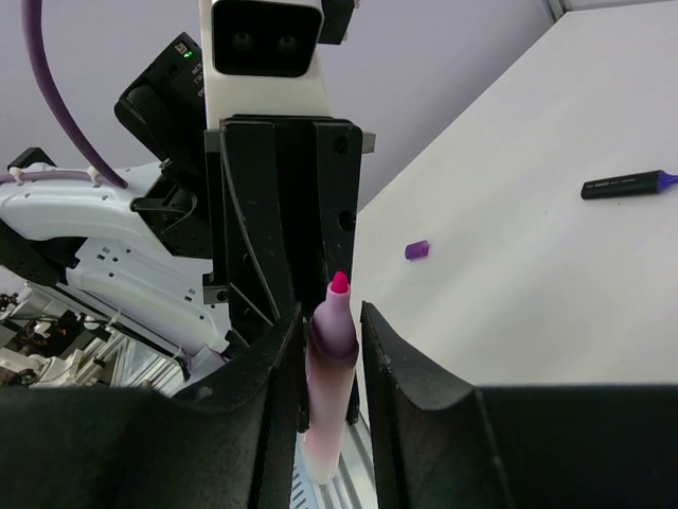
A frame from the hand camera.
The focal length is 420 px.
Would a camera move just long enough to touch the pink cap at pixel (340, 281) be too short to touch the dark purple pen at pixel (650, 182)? yes
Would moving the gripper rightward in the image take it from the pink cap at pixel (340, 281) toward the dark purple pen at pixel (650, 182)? yes
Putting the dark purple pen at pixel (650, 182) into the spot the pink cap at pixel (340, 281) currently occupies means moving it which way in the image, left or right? left
